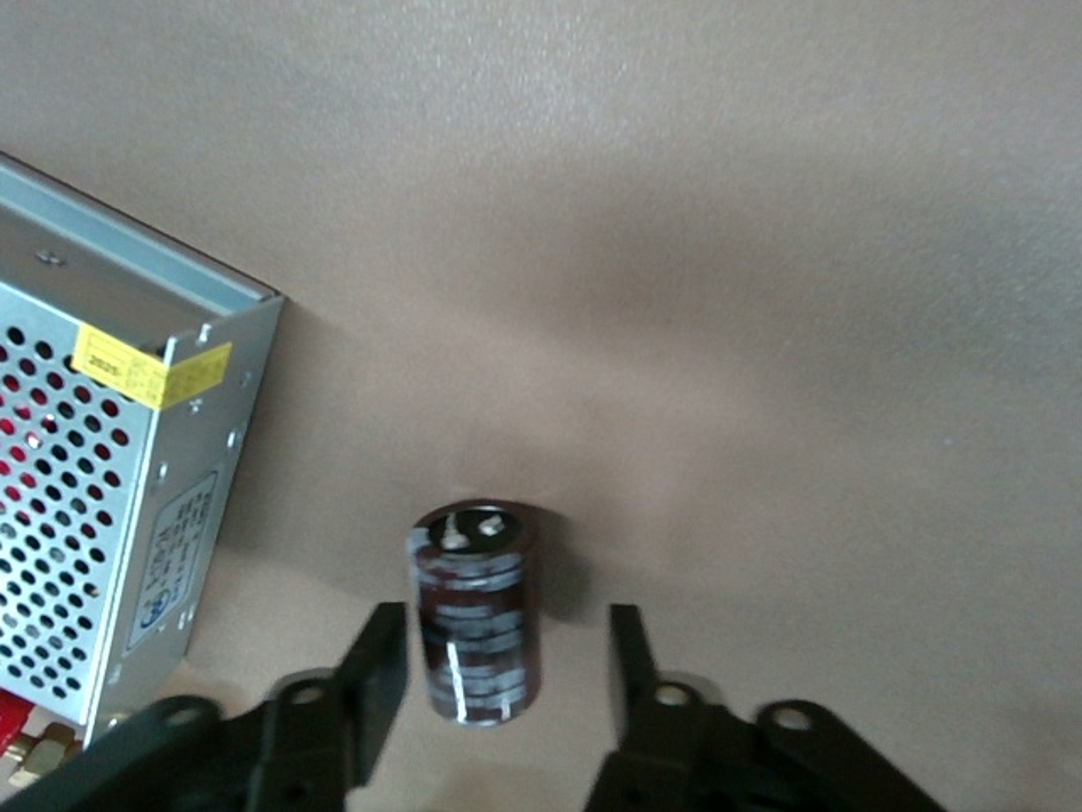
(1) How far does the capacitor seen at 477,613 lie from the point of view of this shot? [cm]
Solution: Roughly 14.3cm from the viewpoint.
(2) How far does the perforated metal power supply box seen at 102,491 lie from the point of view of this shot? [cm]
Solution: Roughly 13.5cm from the viewpoint.
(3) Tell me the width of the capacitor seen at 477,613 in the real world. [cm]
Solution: Close to 2.8cm.
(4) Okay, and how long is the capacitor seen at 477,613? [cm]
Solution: I make the capacitor seen at 477,613 about 5.2cm.
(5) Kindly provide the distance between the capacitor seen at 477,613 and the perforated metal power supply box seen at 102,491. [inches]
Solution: About 3.2in, straight-line.
